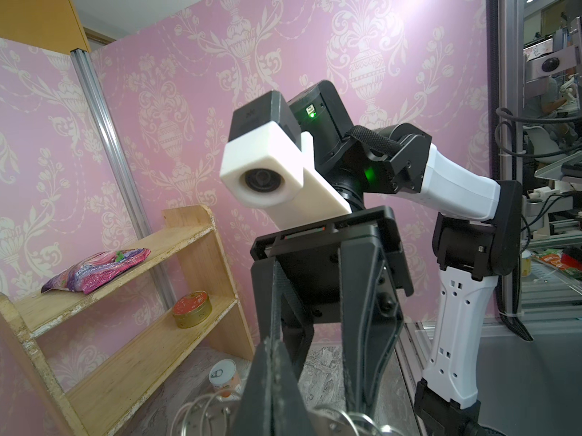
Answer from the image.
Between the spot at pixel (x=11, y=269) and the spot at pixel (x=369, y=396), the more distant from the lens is the spot at pixel (x=11, y=269).
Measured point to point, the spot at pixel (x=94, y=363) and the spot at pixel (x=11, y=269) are 30 cm apart.
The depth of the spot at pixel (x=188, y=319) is 61 cm.
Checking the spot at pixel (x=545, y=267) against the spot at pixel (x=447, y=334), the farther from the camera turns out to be the spot at pixel (x=545, y=267).
